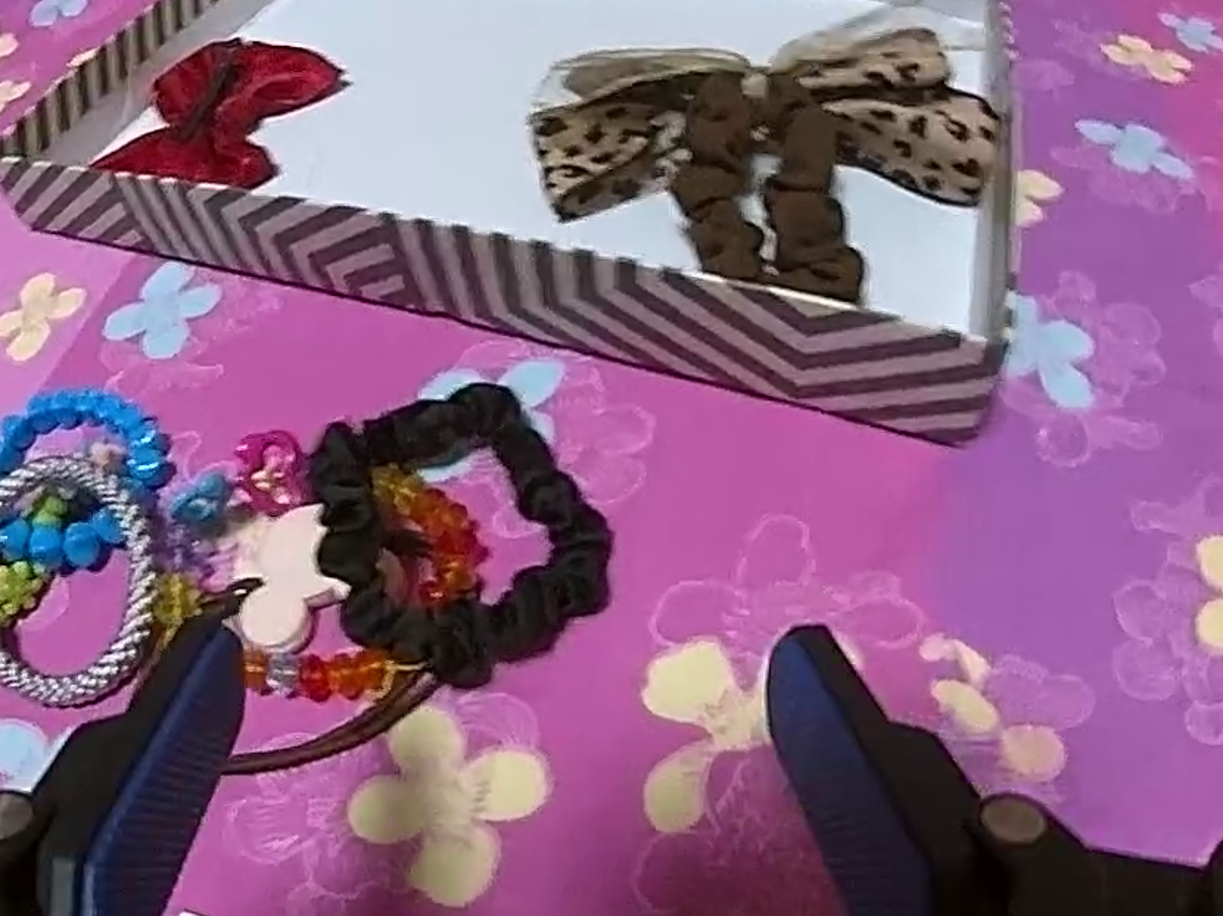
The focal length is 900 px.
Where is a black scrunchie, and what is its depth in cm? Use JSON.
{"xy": [460, 638], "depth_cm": 17.2}
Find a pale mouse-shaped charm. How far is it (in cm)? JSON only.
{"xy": [280, 545], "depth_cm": 19.6}
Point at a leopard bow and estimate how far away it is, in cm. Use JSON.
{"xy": [624, 125], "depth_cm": 26.8}
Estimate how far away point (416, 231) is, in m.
0.212
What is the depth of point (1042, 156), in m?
0.253
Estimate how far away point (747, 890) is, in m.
0.140
